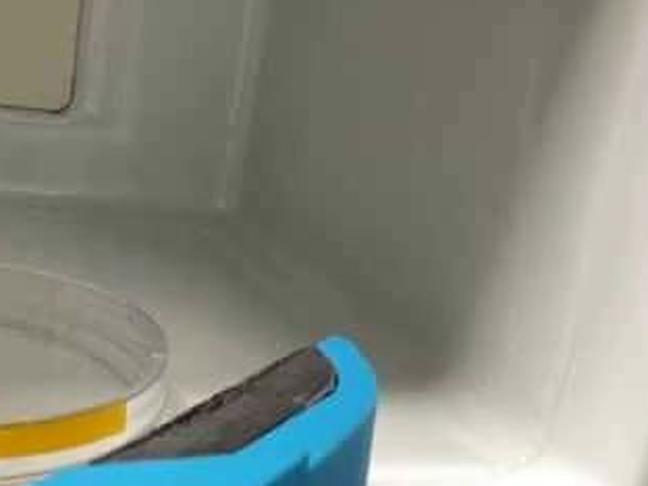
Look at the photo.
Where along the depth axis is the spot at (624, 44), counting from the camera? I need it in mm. About 210 mm.
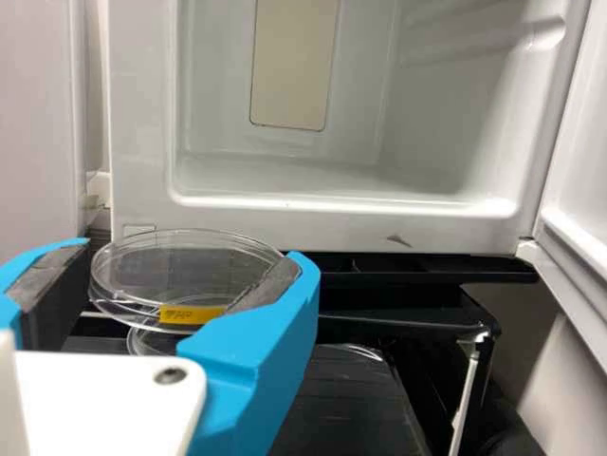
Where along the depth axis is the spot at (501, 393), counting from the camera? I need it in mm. About 430 mm.
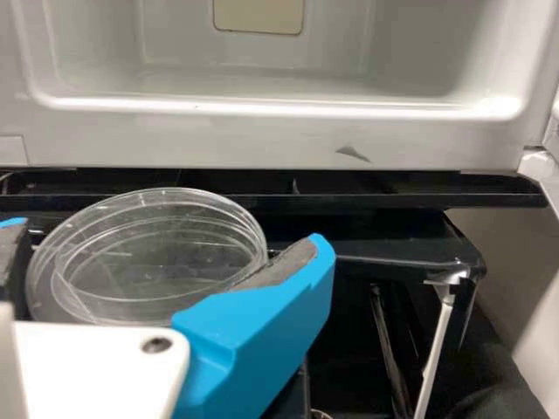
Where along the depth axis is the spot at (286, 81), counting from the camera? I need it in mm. About 423 mm.
